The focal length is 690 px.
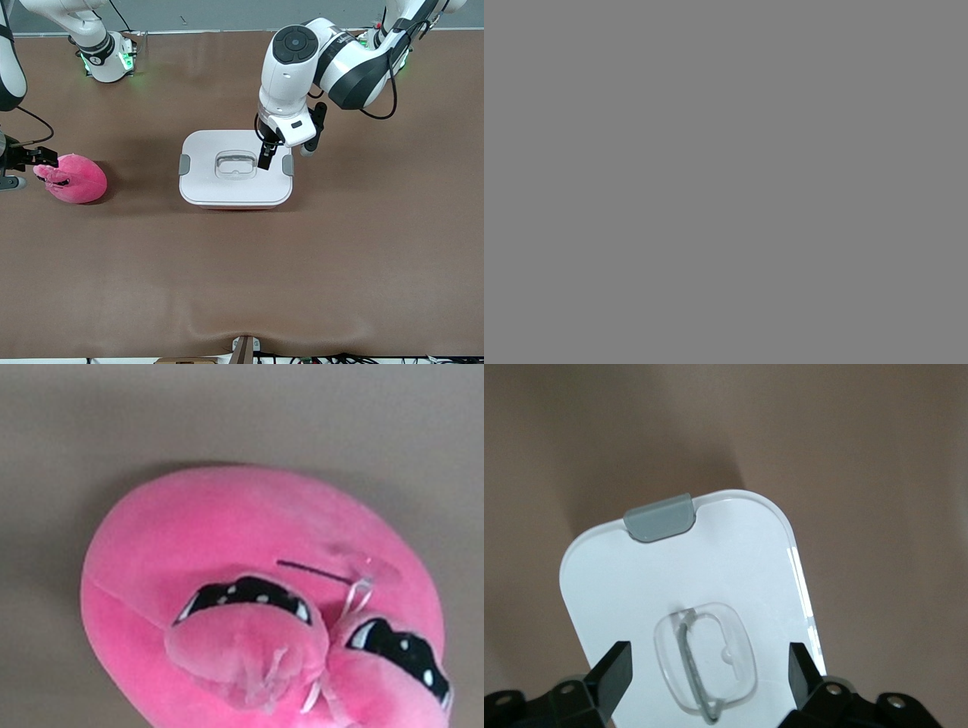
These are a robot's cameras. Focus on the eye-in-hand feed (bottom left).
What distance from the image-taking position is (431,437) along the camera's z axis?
393 millimetres

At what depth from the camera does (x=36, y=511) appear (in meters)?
0.407

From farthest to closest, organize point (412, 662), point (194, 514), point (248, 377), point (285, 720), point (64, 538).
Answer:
point (64, 538) > point (248, 377) > point (194, 514) > point (285, 720) > point (412, 662)

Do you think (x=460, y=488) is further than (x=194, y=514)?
Yes

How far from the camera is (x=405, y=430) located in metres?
0.392

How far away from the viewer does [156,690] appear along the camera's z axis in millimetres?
303

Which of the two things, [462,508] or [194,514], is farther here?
[462,508]

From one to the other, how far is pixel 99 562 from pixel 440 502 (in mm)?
203

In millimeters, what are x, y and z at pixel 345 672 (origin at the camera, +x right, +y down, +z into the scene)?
(37, 45, 247)

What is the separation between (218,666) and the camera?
0.769 ft

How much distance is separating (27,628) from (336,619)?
236mm

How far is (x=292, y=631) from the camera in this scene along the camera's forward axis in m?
0.233

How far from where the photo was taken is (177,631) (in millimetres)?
250

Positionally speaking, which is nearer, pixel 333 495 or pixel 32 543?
pixel 333 495

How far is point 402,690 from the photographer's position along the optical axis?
0.803ft

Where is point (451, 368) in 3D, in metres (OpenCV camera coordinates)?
(0.116, -0.099, 0.382)

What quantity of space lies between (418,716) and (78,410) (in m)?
0.253

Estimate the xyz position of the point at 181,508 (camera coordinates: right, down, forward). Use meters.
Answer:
(-0.028, -0.017, 0.309)

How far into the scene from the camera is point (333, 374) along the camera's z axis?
0.382 meters

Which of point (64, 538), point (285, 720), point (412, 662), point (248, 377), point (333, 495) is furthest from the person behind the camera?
point (64, 538)

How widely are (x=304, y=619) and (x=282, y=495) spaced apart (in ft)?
0.302

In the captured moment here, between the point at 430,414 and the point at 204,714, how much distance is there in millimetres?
215

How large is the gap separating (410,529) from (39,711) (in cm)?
26.5
